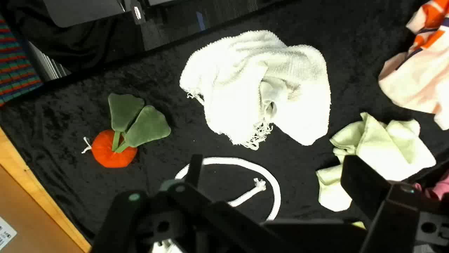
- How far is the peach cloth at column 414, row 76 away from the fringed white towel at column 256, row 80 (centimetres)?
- About 23.8 centimetres.
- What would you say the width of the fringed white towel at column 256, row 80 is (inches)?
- About 9.8 inches.
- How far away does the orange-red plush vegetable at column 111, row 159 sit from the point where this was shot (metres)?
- About 0.477 metres.
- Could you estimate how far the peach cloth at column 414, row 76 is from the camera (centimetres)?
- About 39.1 centimetres.
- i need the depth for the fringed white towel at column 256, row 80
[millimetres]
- About 399 millimetres.
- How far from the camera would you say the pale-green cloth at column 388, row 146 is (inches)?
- About 16.8 inches.
